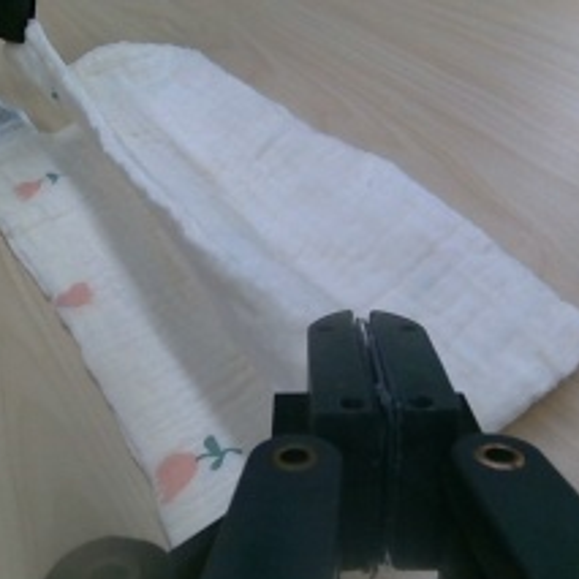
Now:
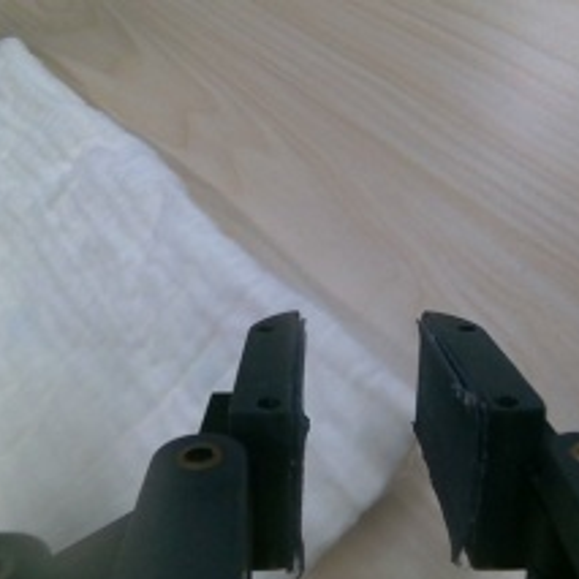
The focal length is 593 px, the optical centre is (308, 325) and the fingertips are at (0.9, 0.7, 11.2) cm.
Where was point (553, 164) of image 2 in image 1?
out of view
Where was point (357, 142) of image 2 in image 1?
[477, 143]
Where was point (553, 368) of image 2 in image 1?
out of view
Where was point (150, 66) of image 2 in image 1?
[284, 78]
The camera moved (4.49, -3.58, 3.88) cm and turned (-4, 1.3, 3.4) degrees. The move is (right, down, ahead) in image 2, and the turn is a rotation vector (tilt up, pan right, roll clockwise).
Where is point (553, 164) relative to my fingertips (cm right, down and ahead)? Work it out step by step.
Same point in image 1: out of view, so can't triangulate
Depth by eye ≈ 19.4 cm
Right of the camera = (x - centre x) × depth / focal length = (553 - 308) × 19.4 / 593 = 8.0 cm
Down from the camera = (y - centre y) × depth / focal length = (164 - 325) × 19.4 / 593 = -5.3 cm
From the fingertips = (right, down, depth) - fingertips = (8.0, -5.3, 19.4) - (0.9, 0.7, 11.2) = (7.1, -6.0, 8.2) cm
Would closing now pinch that exact spot? no
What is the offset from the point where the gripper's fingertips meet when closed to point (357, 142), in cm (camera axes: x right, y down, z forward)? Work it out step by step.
Same point in image 1: (477, 143)
Lens distortion: small
With the camera's turn undone = (477, 143) rotated by (4, -1.3, -3.4) degrees = (454, 88)
Shift in x = 454 - 357 = 97 px
Pixels from centre = 454 - 308 = 146 px
Depth = (focal length × move right - pixels from centre × move ahead) / shift = (593 × 4.49 - 146 × 3.88) / 97 = (2662.57 - 566.48) / 97 = 2096.09 / 97 = 21.6 cm
Right of the camera = (x - centre x) × depth / focal length = (357 - 308) × 21.6 / 593 = 1.8 cm
Down from the camera = (y - centre y) × depth / focal length = (142 - 325) × 21.6 / 593 = -6.7 cm
From the fingertips = (right, down, depth) - fingertips = (1.8, -6.7, 21.6) - (0.9, 0.7, 11.2) = (0.9, -7.4, 10.4) cm
Would closing now pinch that exact spot? no
